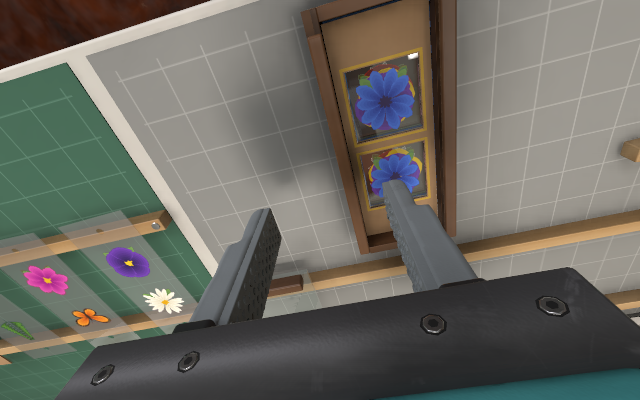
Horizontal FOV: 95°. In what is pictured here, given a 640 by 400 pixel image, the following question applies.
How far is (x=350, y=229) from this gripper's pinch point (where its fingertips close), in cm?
7.4

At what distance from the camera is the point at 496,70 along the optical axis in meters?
0.162

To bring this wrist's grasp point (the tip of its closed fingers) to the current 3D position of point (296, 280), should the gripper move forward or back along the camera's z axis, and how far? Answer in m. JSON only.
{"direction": "forward", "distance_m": 0.069}

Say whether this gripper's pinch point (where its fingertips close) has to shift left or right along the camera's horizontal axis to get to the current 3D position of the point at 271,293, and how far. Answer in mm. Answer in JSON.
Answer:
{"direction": "left", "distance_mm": 42}

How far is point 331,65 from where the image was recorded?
14.8 cm

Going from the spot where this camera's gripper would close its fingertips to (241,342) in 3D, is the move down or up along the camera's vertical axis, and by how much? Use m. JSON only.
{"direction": "down", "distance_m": 0.024}

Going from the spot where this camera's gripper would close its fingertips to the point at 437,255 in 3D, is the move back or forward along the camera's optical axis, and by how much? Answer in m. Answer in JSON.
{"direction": "back", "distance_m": 0.064}

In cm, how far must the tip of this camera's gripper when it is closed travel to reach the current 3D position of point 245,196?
7.7

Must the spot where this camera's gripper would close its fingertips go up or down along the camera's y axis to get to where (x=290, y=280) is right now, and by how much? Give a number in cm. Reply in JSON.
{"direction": "down", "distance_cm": 5.5}

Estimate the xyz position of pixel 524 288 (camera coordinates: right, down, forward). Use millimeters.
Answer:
(40, 17, 57)

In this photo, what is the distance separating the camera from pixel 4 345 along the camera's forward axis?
0.284 metres

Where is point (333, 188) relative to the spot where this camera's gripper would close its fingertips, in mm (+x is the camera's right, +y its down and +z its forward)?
(4, -14, 49)

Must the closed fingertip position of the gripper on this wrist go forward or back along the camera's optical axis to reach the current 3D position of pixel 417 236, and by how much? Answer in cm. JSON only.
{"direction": "back", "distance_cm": 5.3}

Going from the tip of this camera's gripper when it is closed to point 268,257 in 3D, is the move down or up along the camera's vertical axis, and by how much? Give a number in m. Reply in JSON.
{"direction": "down", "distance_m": 0.020}

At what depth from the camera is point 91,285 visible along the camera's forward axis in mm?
252

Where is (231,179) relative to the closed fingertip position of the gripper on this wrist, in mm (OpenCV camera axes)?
(-64, -20, 44)

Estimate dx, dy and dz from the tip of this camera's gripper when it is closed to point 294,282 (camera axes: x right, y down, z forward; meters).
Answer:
(-0.024, 0.056, 0.068)

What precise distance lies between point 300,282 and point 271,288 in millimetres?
23
